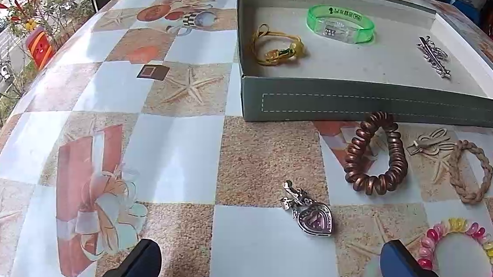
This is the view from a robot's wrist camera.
> Tell me whether the small metal clasp is left or right of the purple heart in the image.
Right
> Someone wants to drag the purple heart to the silver bar clip. Do they drag it right or left in the picture?
Right
> Should the shallow grey-green tray seen at (379, 106) go down or up in the frame in order to reach the silver bar clip?
Up
> To place the shallow grey-green tray seen at (379, 106) at the horizontal centre of the image, should we move it left or right?
Left
> Against the silver bar clip, is the purple heart down or up in the picture?
Down
> For the purple heart to reach the silver bar clip, which depth direction relative to the camera is needed: farther or closer?
Farther
> Direction in the image for moving the small metal clasp to the purple heart? Answer up or down.
Down
